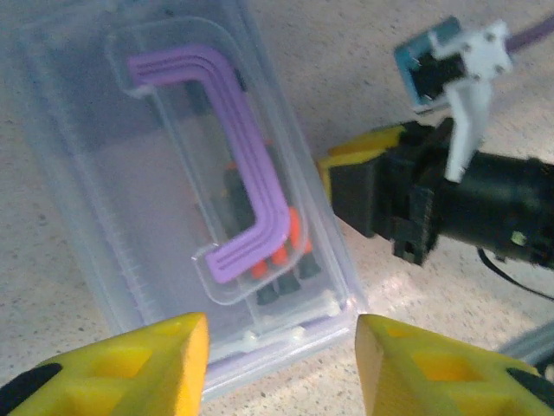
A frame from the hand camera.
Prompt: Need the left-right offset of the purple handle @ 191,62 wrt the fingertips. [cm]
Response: Left: 5.4 centimetres.

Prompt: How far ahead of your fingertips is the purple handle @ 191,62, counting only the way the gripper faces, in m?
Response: 0.147 metres.

